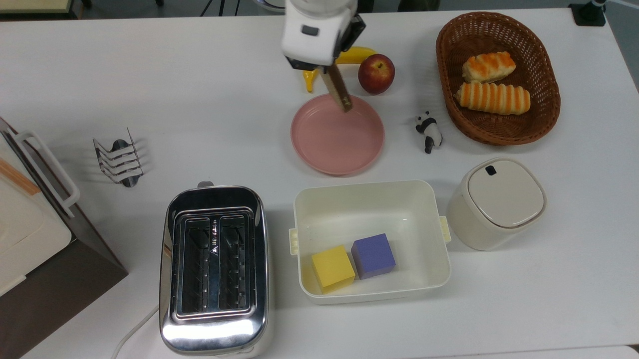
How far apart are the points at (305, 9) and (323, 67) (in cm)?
21.1
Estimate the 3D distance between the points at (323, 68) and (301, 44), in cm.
19.4
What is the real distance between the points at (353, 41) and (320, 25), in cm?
17.2
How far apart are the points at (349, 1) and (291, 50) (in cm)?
8.8
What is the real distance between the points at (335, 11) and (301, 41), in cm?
5.3
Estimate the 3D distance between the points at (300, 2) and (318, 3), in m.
0.023
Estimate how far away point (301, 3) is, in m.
0.510
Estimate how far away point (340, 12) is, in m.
0.522
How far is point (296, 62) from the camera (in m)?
0.657
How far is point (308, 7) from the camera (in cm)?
51.1
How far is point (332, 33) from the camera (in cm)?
53.2
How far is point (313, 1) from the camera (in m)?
0.499
